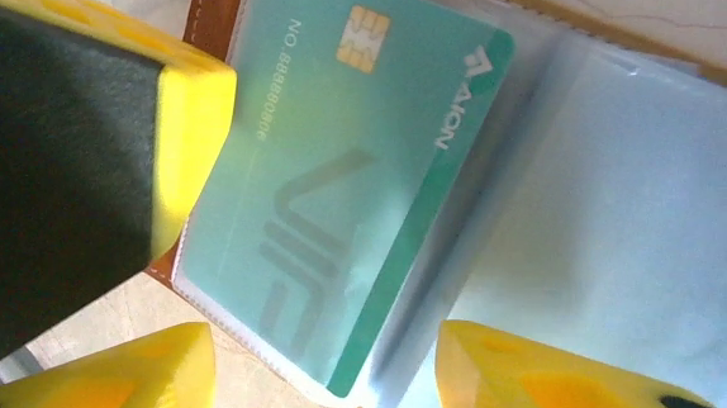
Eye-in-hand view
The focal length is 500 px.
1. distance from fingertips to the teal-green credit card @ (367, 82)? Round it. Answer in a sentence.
That's about 2 in.
